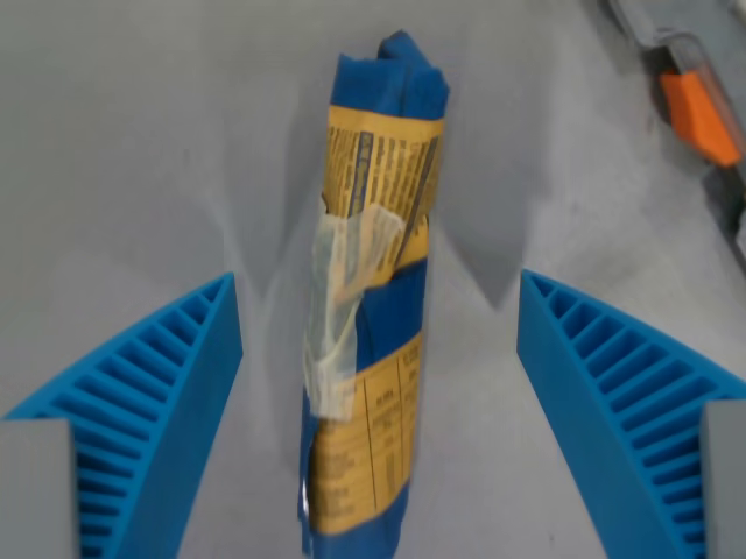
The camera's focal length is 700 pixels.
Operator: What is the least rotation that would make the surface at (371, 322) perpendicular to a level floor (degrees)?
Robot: Approx. 47°
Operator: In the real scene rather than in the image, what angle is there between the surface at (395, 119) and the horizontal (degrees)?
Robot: Approx. 11°
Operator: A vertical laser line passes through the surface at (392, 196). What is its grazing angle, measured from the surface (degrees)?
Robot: Approx. 64°
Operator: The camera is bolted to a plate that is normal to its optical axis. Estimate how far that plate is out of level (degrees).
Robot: Approx. 21°
